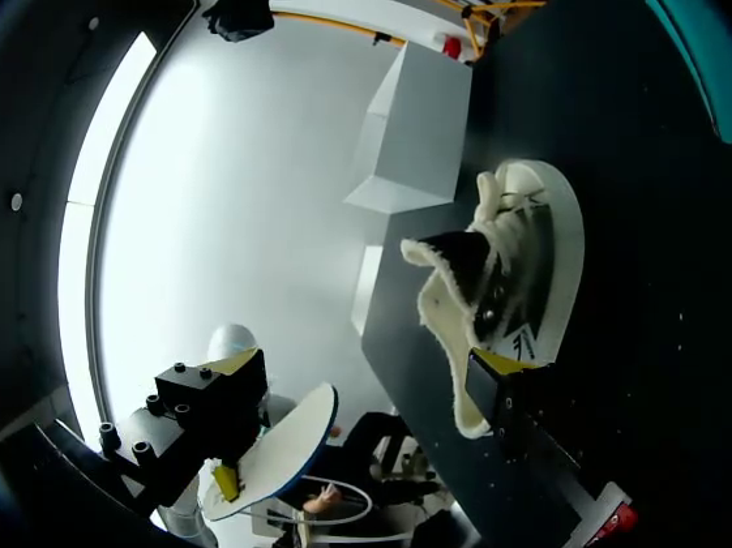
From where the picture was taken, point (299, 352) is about 162 cm away.
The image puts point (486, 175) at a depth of 20 cm.
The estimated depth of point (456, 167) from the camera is 42 cm.
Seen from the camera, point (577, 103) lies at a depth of 18 cm.
